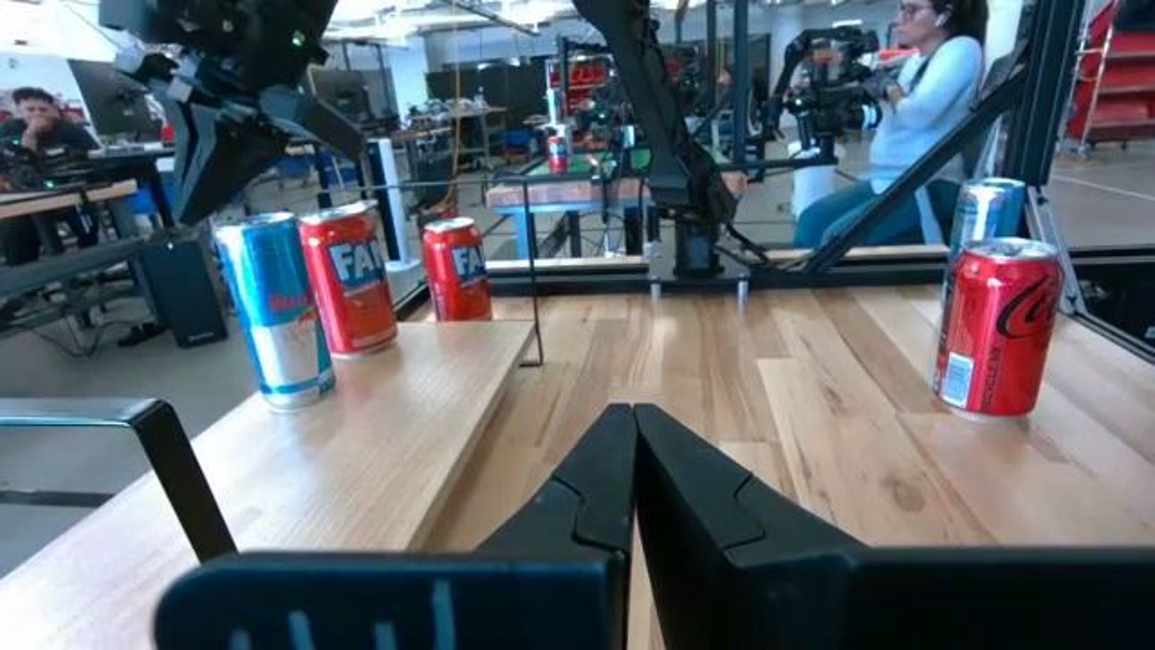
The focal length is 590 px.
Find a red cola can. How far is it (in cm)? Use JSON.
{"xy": [455, 259], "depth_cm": 63.8}
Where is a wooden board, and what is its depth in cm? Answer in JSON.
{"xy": [331, 475], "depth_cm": 34.4}
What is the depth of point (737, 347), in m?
0.579
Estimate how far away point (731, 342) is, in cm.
59.4
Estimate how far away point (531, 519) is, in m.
0.064
